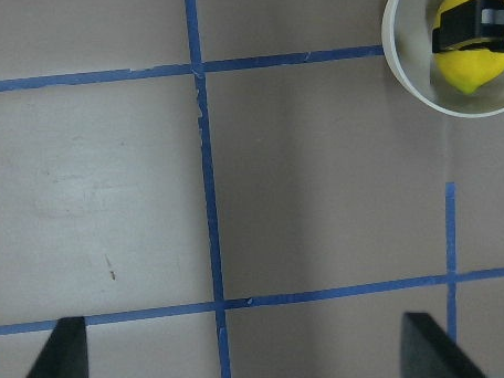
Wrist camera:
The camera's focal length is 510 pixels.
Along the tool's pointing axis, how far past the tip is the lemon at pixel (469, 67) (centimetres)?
29.8cm
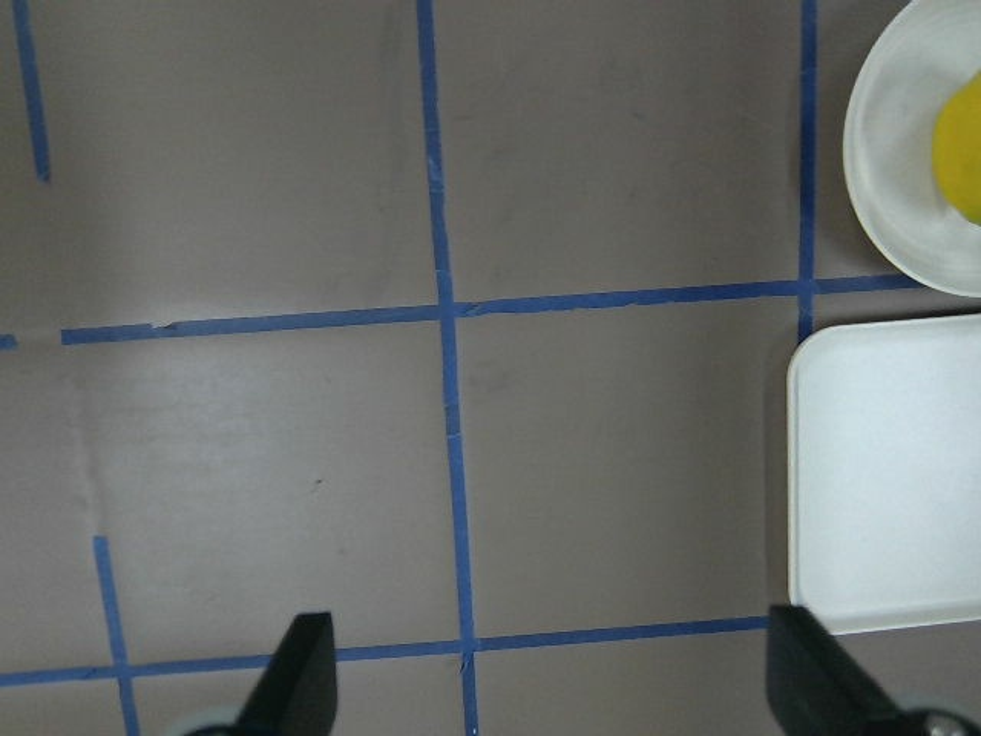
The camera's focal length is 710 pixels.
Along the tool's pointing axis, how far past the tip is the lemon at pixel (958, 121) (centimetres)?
27.8cm
